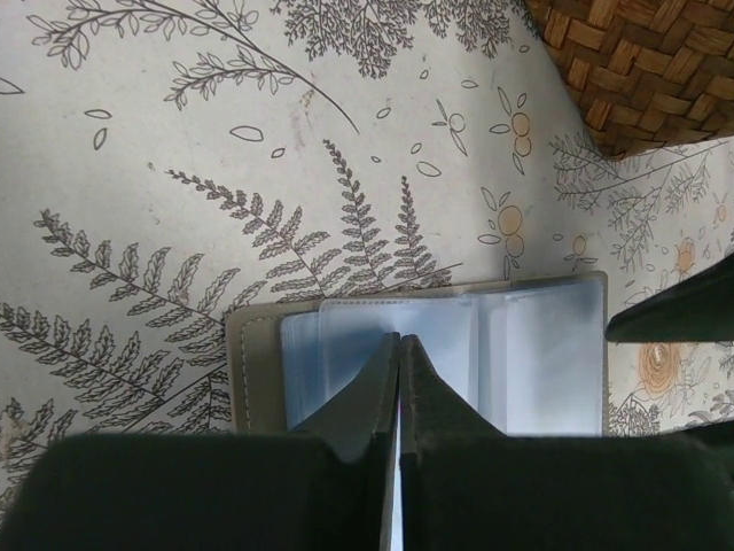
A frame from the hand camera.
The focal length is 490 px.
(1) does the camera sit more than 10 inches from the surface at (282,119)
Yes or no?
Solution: no
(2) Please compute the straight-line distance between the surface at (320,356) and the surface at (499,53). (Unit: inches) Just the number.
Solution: 4.9
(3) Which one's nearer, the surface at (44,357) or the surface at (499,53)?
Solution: surface at (44,357)
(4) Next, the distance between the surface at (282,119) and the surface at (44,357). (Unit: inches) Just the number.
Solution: 3.2
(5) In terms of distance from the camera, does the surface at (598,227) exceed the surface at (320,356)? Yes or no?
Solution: yes
